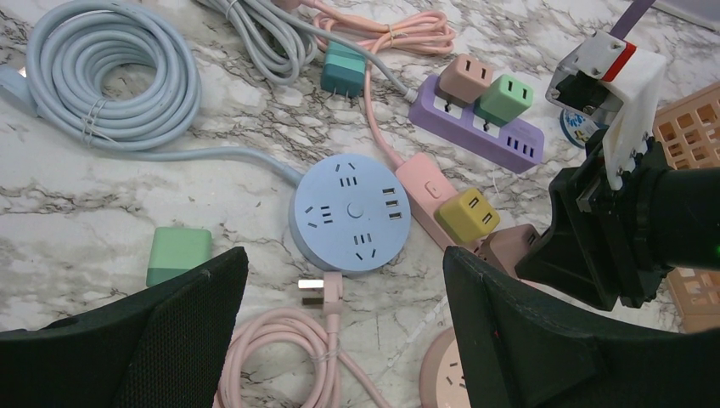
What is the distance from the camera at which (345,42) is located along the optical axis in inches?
13.99

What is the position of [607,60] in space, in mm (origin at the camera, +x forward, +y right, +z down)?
(182, 122, -74)

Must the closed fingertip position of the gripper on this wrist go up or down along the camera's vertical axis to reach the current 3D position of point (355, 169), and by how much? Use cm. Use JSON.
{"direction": "up", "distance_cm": 5.4}

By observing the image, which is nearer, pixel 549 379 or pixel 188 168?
pixel 549 379

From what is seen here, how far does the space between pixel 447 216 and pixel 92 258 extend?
0.947 ft

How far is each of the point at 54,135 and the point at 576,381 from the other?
1.227 feet

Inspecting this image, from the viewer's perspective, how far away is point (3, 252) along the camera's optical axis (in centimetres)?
26.0

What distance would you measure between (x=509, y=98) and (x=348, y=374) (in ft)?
0.989

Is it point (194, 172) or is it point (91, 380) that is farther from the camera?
point (194, 172)

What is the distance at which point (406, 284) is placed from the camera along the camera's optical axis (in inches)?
13.93

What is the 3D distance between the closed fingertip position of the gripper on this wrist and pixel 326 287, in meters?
0.155

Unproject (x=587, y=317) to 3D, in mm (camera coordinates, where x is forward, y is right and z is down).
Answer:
(79, 48, 23)

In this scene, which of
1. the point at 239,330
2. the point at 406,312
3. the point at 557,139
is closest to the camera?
the point at 239,330

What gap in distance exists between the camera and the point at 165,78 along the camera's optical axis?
290 millimetres

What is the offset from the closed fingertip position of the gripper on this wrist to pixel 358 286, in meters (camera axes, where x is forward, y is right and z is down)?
(0.189, 0.003, 0.053)

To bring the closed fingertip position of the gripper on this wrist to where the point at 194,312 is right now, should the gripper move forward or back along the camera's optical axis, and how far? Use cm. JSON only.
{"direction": "back", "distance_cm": 4.9}

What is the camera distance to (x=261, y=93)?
1.178 ft

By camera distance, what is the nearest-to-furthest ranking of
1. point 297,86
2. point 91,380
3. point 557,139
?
point 91,380
point 297,86
point 557,139

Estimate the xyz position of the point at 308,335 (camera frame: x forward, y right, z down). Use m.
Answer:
(0.294, -0.044, 0.102)

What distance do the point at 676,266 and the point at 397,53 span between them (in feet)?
1.111

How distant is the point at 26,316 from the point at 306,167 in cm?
23.6

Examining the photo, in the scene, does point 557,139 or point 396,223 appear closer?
point 396,223

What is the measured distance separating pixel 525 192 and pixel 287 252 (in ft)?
0.946

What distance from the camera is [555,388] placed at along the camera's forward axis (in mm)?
67

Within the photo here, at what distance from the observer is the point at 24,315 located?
0.255 meters

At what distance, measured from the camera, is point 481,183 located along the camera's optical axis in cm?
41.7

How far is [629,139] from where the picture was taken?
19.5 cm
